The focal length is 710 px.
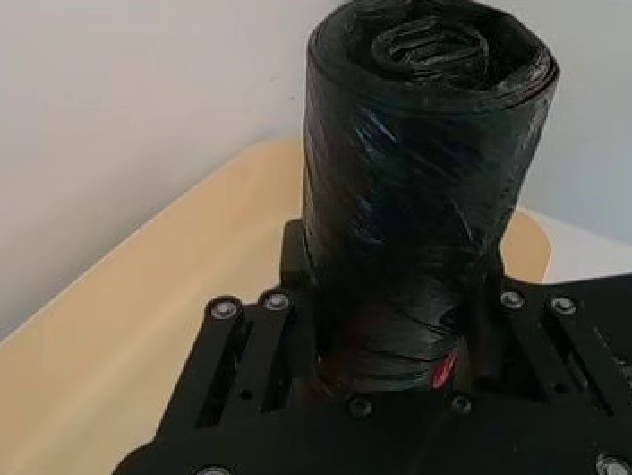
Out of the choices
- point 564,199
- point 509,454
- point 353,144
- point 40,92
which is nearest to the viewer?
point 509,454

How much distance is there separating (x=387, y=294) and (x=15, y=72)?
0.32 metres

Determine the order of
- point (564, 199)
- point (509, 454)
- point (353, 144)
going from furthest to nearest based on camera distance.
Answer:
point (564, 199), point (353, 144), point (509, 454)

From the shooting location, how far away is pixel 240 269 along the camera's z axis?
0.57m

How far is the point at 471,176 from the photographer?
0.13 m

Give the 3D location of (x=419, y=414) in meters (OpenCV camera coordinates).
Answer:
(0.018, 0.030, 0.121)

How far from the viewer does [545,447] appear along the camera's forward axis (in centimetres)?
11.3

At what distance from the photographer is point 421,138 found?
126 millimetres

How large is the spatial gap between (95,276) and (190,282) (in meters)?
0.11

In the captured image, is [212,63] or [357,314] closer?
[357,314]

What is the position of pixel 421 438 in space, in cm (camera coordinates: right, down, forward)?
(1.7, 3.2, 11.6)

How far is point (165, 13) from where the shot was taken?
47.7 centimetres

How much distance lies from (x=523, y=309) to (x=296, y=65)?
56.8 cm

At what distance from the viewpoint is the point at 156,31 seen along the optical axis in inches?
18.79

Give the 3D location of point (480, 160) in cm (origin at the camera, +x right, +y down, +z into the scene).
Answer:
(3.1, -1.4, 13.0)

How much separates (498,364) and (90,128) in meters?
0.38

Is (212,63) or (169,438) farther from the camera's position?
(212,63)

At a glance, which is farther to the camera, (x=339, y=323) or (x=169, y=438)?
(x=339, y=323)

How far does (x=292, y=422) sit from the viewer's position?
0.398ft

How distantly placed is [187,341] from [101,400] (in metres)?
0.07

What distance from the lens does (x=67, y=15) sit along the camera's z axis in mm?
404

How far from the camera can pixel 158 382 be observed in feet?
1.53
